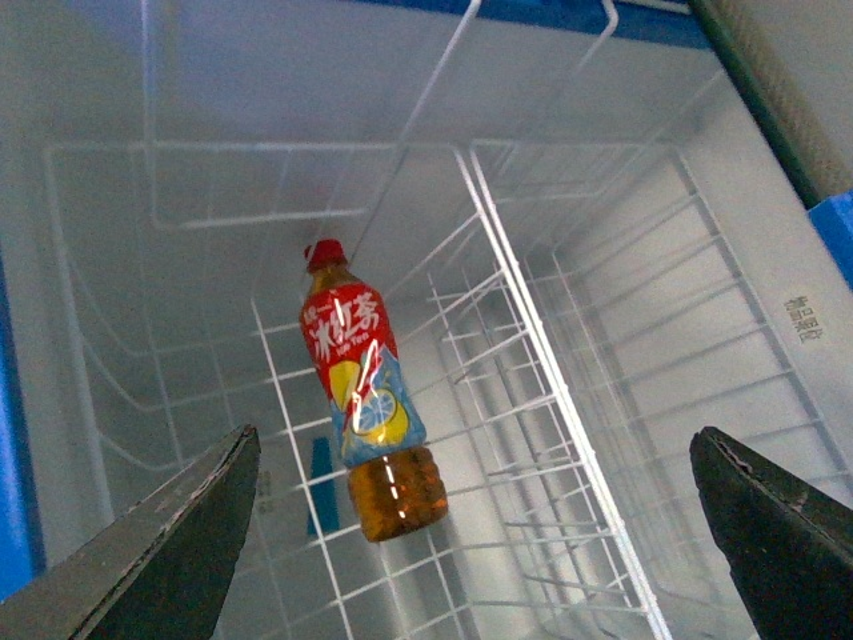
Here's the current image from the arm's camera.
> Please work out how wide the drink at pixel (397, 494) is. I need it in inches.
2.0 inches
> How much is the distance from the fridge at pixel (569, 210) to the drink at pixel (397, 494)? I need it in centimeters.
Around 32.1 centimeters, point to point.
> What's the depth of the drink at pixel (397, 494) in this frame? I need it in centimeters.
The depth is 35.1 centimeters.
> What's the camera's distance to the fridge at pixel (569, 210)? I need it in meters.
0.517 meters or so.
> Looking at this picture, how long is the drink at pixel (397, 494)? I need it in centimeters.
Roughly 21.0 centimeters.
